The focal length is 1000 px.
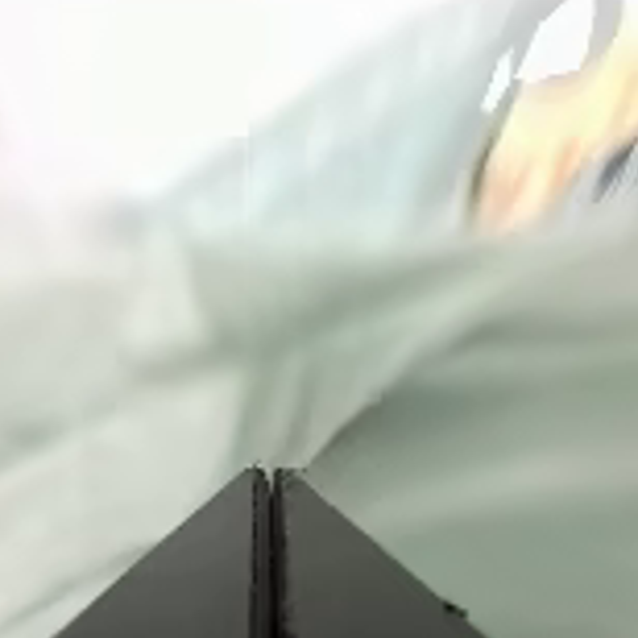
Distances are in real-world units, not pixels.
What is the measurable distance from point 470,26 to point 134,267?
198mm

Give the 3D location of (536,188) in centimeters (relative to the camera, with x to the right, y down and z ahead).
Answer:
(10.4, -6.3, 48.5)

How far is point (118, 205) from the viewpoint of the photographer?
0.27 m

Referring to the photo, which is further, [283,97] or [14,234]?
[283,97]

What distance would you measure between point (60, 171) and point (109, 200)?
19 mm

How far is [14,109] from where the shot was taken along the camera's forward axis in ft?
0.78

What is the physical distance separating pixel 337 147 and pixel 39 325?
13.3 centimetres

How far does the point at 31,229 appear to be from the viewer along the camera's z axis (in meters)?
0.25

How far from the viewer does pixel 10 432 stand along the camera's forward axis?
0.846 ft

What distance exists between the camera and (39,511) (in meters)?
0.27

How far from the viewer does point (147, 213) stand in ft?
0.92

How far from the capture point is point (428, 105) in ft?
1.28

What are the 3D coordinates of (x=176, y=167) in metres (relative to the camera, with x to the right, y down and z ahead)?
(-0.041, -0.043, 0.286)

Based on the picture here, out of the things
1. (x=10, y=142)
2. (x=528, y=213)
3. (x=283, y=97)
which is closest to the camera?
(x=10, y=142)

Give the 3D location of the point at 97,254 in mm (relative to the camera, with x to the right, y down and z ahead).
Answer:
(-60, -17, 269)

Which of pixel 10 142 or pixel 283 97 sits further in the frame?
pixel 283 97

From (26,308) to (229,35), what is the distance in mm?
101

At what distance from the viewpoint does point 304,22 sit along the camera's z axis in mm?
317

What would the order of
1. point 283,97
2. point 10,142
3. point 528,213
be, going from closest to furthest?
point 10,142, point 283,97, point 528,213

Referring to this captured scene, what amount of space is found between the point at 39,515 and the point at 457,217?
22.9 cm

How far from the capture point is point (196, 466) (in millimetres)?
320

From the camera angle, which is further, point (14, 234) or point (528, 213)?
point (528, 213)

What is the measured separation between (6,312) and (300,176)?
0.396 ft
